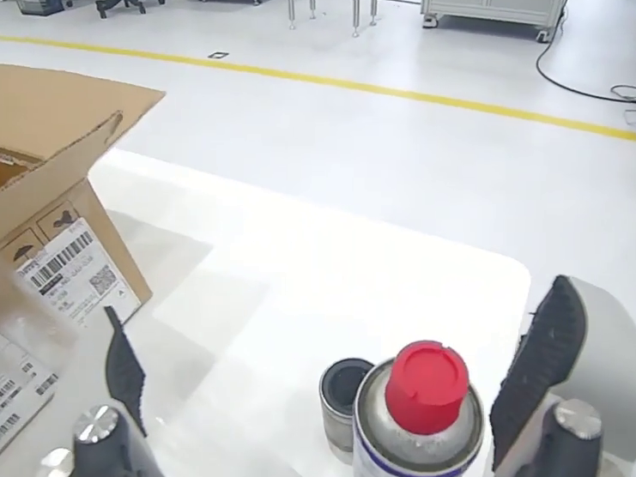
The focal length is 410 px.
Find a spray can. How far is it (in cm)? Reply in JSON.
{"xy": [416, 406], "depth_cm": 16.7}
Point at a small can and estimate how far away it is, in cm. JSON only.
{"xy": [340, 381], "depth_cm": 30.7}
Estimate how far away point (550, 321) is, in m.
0.095
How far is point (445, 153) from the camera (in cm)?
184.0
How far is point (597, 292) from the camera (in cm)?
9.3
